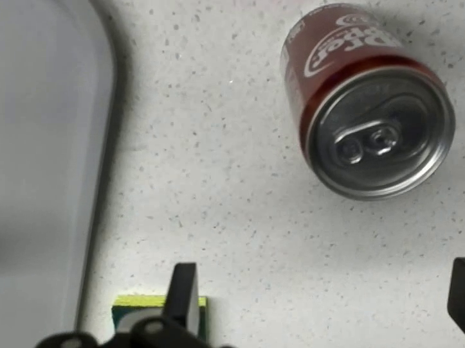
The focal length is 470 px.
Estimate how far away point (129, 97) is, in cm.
27.0
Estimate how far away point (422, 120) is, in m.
0.169
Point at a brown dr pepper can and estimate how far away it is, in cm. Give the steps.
Location: (373, 113)
Edges: (305, 157), (408, 54)
Apparent size = sqrt((408 - 305)**2 + (157 - 54)**2) = 146 px
Physical size ~ 5.0 cm
Distance = focal length * physical size / apparent size = 470 * 5.0 / 146 = 16.1 cm
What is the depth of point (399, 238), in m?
0.332
